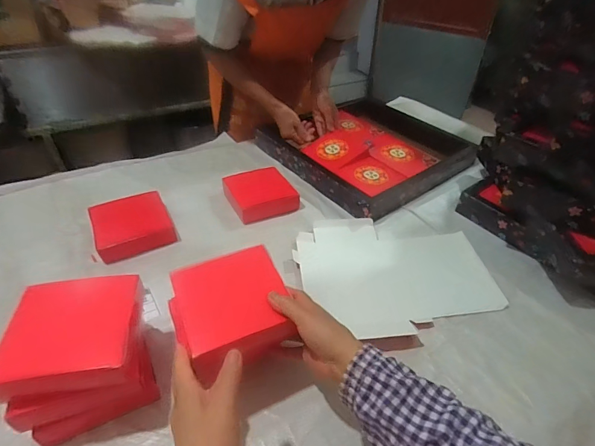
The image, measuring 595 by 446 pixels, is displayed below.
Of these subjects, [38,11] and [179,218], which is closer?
[179,218]

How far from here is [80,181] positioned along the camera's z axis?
32.39 inches

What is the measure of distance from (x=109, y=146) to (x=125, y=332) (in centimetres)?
146.5

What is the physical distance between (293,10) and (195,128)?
1.14 meters

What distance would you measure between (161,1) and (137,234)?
139.0cm

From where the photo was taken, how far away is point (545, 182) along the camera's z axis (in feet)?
1.82

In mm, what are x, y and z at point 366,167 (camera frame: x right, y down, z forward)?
(160, -128, 812)

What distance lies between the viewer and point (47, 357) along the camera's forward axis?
0.40m

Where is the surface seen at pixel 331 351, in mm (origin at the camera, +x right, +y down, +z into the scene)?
(38, 137, 380)

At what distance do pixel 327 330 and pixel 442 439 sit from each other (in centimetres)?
14.7

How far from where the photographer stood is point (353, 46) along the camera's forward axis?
2395 mm

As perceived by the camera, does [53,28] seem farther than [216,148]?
Yes

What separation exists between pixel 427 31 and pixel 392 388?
222.7cm

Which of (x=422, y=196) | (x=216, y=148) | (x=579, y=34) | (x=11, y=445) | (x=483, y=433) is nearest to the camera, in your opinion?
(x=483, y=433)

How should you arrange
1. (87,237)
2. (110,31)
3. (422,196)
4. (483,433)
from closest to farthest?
(483,433)
(87,237)
(422,196)
(110,31)

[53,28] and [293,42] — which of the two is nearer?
[293,42]

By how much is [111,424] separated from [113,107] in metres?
1.47

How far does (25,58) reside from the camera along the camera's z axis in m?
1.31

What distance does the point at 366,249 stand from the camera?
69.0 centimetres

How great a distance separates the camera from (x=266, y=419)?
1.505ft

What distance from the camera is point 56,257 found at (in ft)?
2.19

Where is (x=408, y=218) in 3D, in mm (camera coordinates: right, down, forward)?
(239, -10, 750)

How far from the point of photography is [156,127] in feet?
5.67
